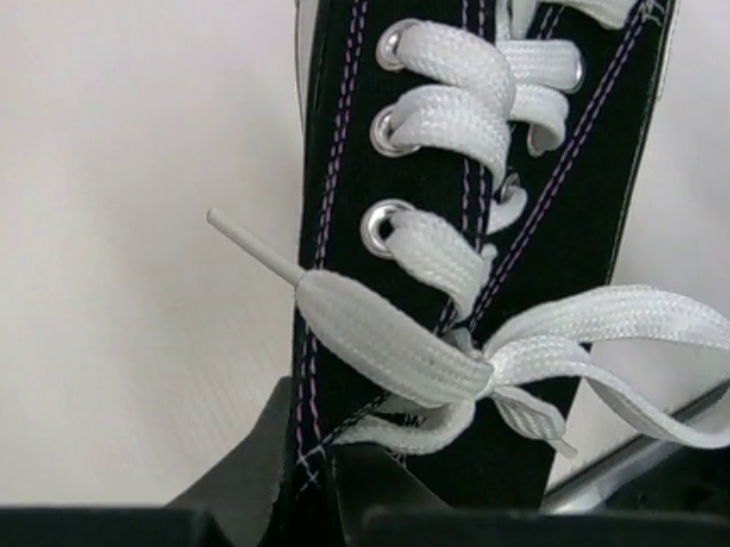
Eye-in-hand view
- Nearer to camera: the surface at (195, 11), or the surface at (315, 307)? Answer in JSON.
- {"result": "surface at (315, 307)"}
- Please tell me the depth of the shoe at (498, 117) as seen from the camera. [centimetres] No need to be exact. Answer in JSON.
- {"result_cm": 12}
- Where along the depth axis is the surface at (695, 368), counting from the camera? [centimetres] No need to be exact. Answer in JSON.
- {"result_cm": 36}
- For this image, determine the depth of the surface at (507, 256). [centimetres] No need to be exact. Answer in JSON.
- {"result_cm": 14}
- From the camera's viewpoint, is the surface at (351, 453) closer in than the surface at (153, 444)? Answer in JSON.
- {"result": true}
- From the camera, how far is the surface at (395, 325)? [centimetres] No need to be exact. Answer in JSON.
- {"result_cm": 10}
